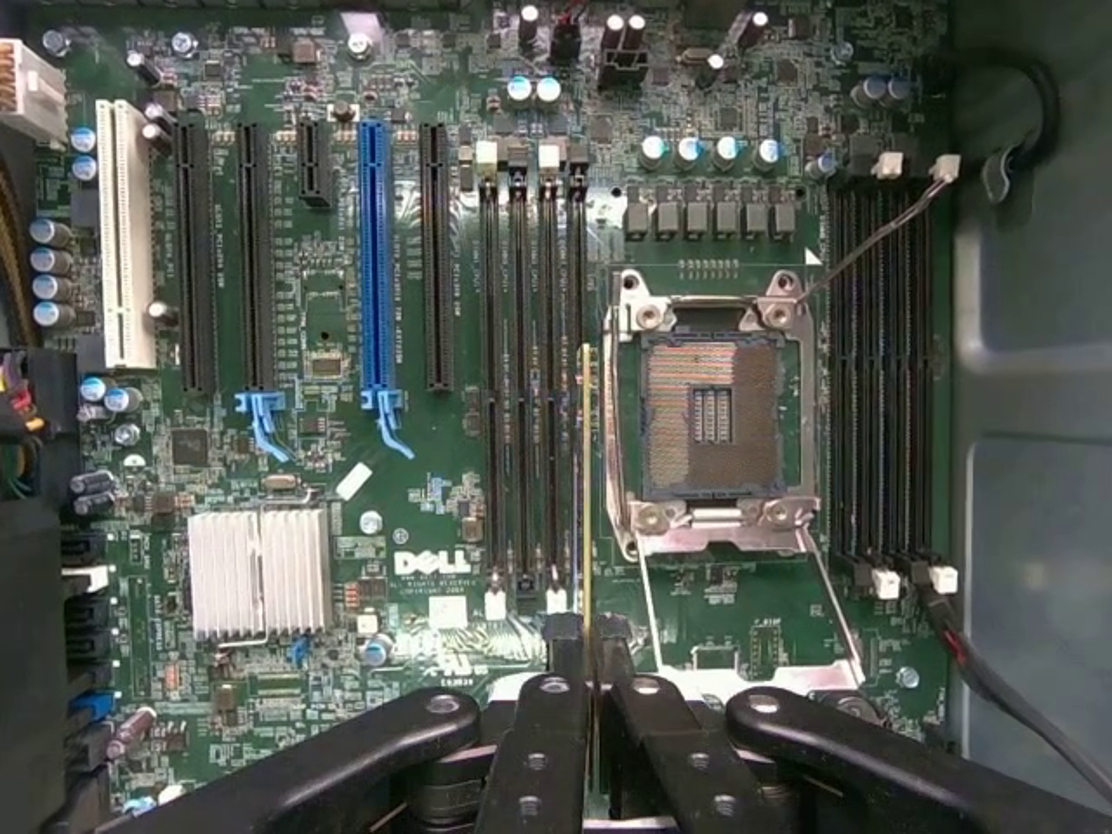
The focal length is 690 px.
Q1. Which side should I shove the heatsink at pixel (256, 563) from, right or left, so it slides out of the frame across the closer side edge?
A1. right

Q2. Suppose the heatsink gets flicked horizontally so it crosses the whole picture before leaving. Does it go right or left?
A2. right

